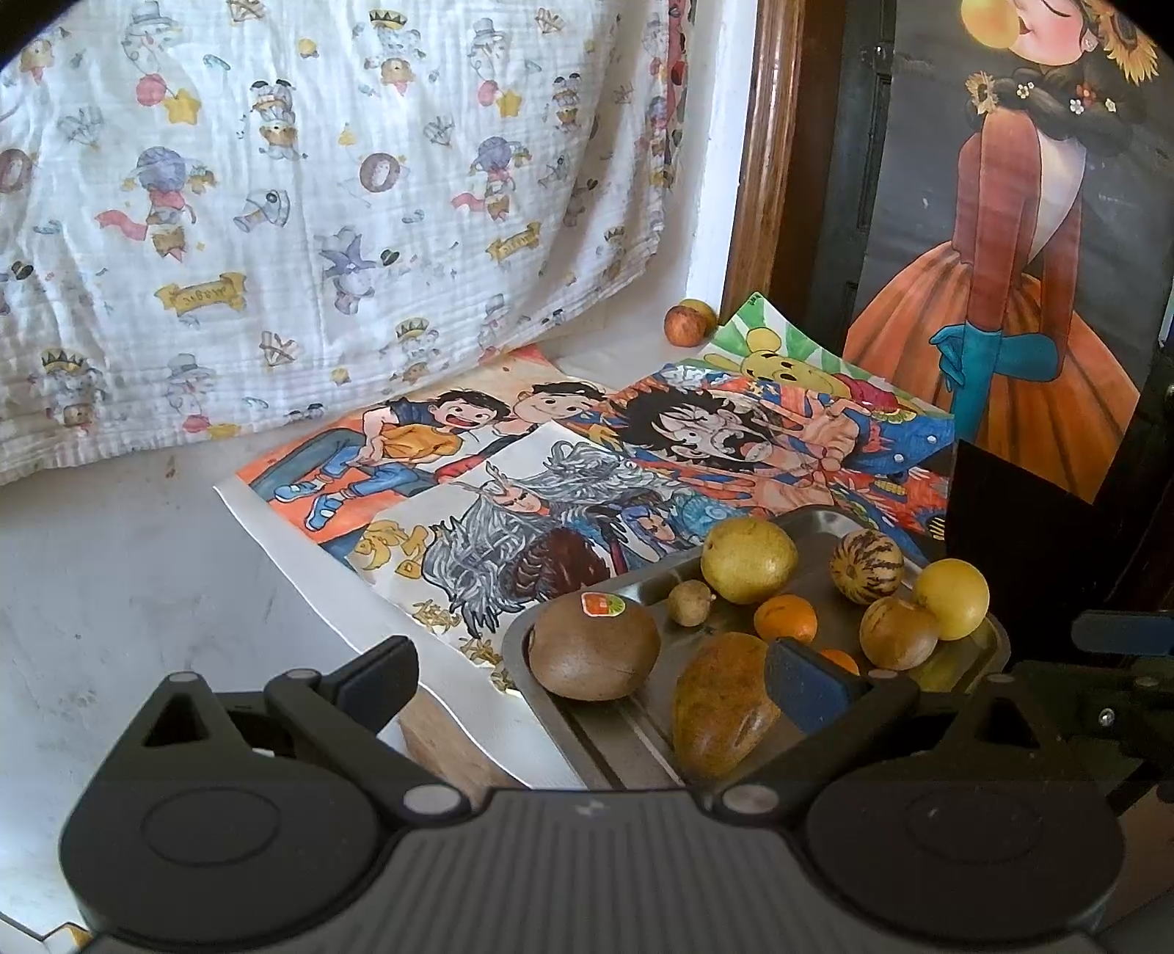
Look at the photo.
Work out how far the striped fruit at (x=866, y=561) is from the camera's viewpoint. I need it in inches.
About 12.6 in from the camera.
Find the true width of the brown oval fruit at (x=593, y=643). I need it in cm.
That'd be about 6.3 cm.
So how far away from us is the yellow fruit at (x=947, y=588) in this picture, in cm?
About 29.3 cm.
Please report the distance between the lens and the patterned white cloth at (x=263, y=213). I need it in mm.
I'd say 307 mm.
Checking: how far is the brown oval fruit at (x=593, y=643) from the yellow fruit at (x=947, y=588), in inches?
Looks like 9.1 in.
